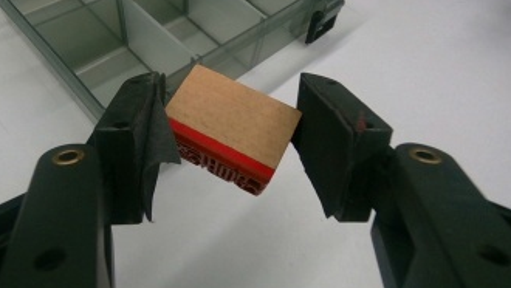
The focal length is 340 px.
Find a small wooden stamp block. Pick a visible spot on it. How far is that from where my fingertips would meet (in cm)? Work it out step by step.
Where the fingertips would meet: at (227, 108), depth ≈ 10.8 cm
Small wooden stamp block: at (231, 123), depth ≈ 10.0 cm
Ahead = object depth - fingertip depth = 10.0 - 10.8 = -0.8 cm
Right of the fingertips ≈ 0.1 cm
Down from the fingertips ≈ 0.5 cm
Distance = sqrt(ahead^2 + right^2 + down^2) = sqrt((-0.8)^2 + 0.1^2 + 0.5^2) = 0.9 cm
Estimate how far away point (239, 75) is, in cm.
20.6
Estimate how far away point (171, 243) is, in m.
0.152
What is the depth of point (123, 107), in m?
0.084
